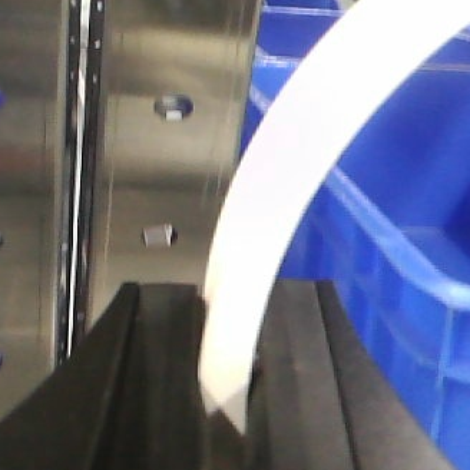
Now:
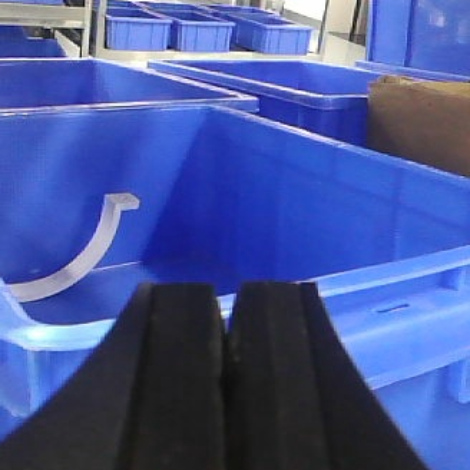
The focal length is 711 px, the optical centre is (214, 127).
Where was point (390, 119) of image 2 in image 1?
out of view
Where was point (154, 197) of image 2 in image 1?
[465, 166]
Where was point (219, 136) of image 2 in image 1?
out of view
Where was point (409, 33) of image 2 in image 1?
out of view
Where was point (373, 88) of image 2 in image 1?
out of view
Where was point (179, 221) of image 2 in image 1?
out of view
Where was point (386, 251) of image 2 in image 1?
out of view
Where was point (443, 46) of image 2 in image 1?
out of view
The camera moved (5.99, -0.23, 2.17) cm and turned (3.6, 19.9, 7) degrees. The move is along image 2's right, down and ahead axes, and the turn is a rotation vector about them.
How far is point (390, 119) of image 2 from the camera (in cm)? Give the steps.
In image 1: out of view, so can't triangulate
Depth by eye ≈ 82.1 cm
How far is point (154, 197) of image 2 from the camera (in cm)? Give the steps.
In image 1: (465, 166)
Lens distortion: small
Without the rotation = (465, 166) rotated by (-3.6, -19.9, -7) degrees = (215, 193)
Shift in x = 215 - 154 = 61 px
Pixels from centre = 215 - 214 = 1 px
Depth = (focal length · move right - pixels from centre · move ahead) / shift = (711 · 5.99 - 1 · 2.17) / 61 = (4258.89 - 2.17) / 61 = 4256.72 / 61 = 69.8 cm
